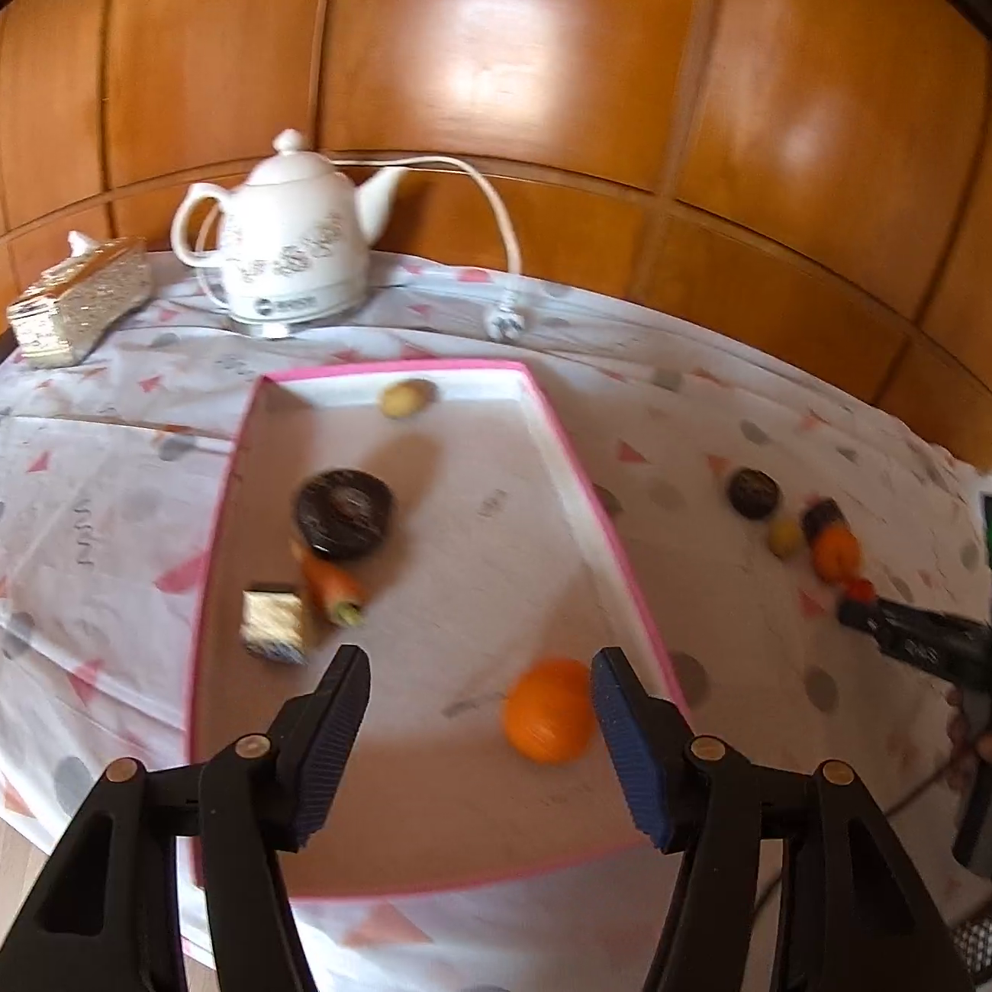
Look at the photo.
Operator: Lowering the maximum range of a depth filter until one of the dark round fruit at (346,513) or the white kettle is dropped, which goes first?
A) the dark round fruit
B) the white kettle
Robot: B
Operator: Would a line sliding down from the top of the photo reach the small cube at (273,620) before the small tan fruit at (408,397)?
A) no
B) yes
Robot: A
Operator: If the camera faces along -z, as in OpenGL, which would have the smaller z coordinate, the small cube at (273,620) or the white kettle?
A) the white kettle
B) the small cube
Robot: A
